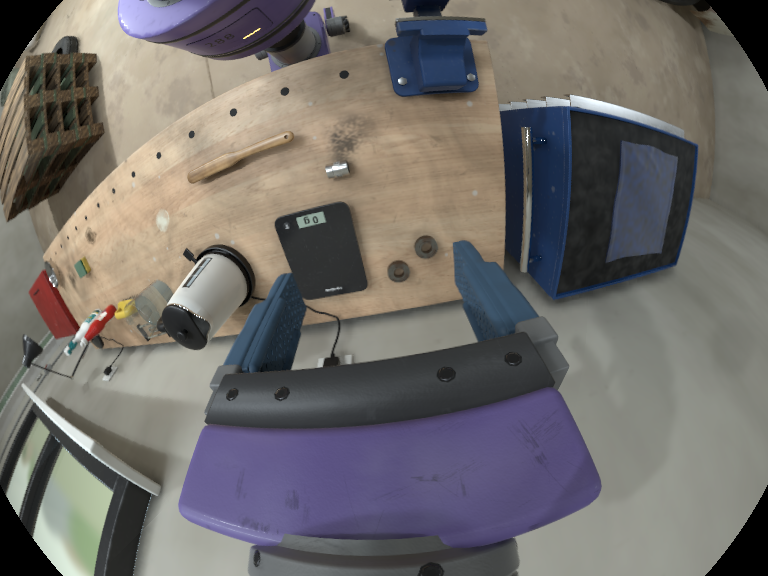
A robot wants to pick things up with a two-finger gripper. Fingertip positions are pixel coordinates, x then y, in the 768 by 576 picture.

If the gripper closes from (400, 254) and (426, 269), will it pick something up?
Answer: No

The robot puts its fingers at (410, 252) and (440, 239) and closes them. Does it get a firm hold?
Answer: Yes

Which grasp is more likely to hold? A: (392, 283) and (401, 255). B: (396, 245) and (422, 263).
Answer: A

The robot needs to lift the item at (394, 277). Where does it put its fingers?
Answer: [[382, 272], [414, 266]]

